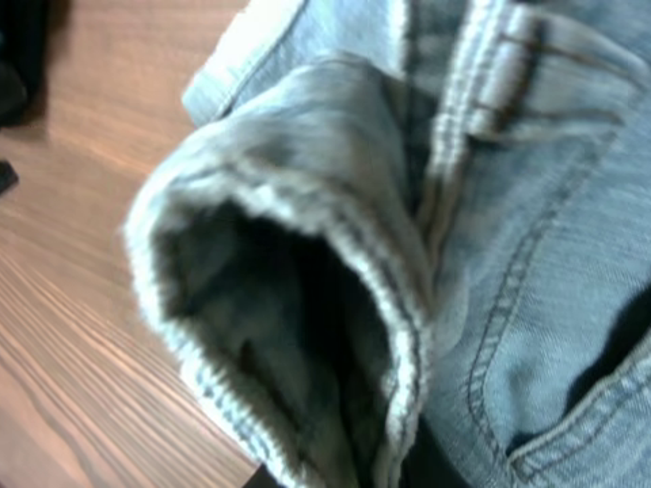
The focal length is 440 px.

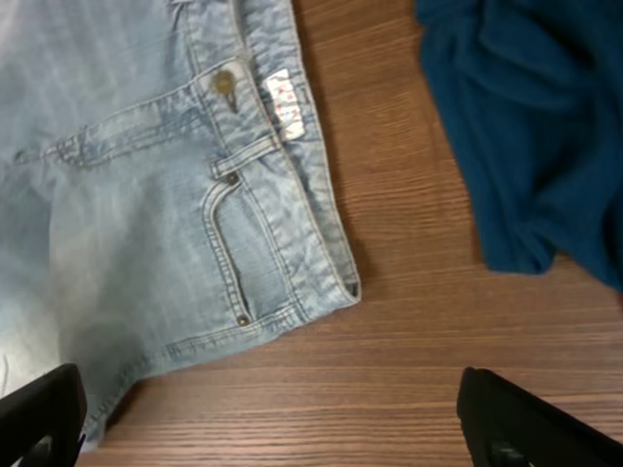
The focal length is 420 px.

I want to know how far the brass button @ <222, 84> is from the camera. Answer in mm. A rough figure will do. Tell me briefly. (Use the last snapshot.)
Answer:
The camera is 325 mm from the brass button @ <222, 84>.
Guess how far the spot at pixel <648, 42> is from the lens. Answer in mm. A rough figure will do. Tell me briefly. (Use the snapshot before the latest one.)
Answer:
It's roughly 134 mm from the lens.
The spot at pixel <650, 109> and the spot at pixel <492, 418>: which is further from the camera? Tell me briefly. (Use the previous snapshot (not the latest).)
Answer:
The more distant is the spot at pixel <492, 418>.
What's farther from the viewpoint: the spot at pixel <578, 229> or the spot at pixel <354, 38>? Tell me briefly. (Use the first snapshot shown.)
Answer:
That would be the spot at pixel <354, 38>.
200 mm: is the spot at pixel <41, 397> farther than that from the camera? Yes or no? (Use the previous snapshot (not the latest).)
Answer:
yes
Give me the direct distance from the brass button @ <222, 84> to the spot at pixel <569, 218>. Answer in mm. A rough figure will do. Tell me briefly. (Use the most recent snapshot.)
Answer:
roughly 253 mm
